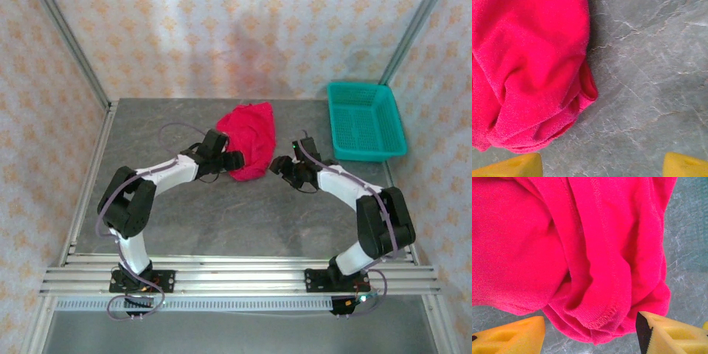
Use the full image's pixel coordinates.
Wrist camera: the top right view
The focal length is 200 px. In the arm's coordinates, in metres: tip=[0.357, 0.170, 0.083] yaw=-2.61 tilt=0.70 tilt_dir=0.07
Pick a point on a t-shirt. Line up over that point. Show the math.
T-shirt: at (511, 51)
Spot straight below the gripper: (656, 123)
Gap right in the image: about -0.087 m
Gap up in the image: about 0.051 m
Image right, in the arm's axes = (cos(yaw), sin(yaw)) = (cos(-2.61), sin(-2.61)) = (-0.862, -0.507)
Image up, in the arm's axes = (-sin(yaw), cos(yaw)) = (0.507, -0.862)
Move = gap right * image right + gap up * image up = -0.087 * (-0.862, -0.507) + 0.051 * (0.507, -0.862) = (0.101, 0.000) m
Goal = tip + move = (0.357, 0.170) + (0.101, 0.000) = (0.458, 0.170) m
Distance to move = sqrt(0.101^2 + 0.000^2) = 0.101 m
Lined up before moving (within 0.02 m)? 0.101 >= 0.02, so no
